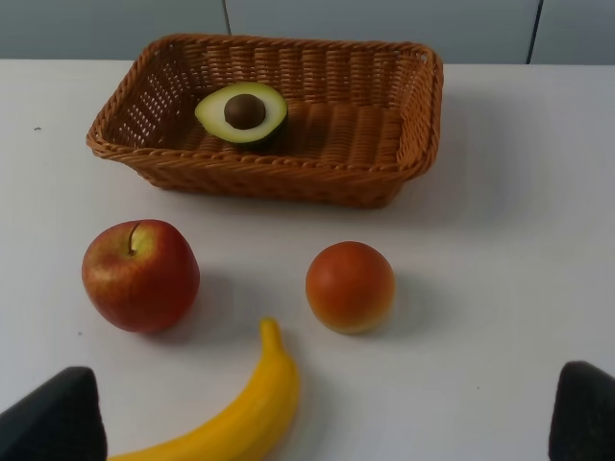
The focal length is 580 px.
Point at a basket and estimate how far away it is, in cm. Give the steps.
Pixel: (413, 126)
Edge pixels: (104, 106), (440, 129)
Size in pixels = sqrt((440 - 104)^2 + (129 - 106)^2) = 337 px
Real size ≈ 30.1 cm
Distance = focal length * real size / size in pixels = 580 * 30.1 / 337 = 51.8 cm
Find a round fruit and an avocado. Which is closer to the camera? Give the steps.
Round fruit: pixel (351, 286), depth ≈ 40.3 cm
Avocado: pixel (242, 112), depth ≈ 54.9 cm
Compare the depths: 40.3 < 54.9
Closer: round fruit
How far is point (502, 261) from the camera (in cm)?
47.3
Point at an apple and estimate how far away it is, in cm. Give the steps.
Pixel: (140, 275)
Edge pixels: (116, 225), (167, 328)
Size in pixels = sqrt((167 - 116)^2 + (328 - 225)^2) = 115 px
Real size ≈ 8.2 cm
Distance = focal length * real size / size in pixels = 580 * 8.2 / 115 = 41.4 cm
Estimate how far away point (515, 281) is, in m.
0.459
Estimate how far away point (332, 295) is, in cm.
40.7
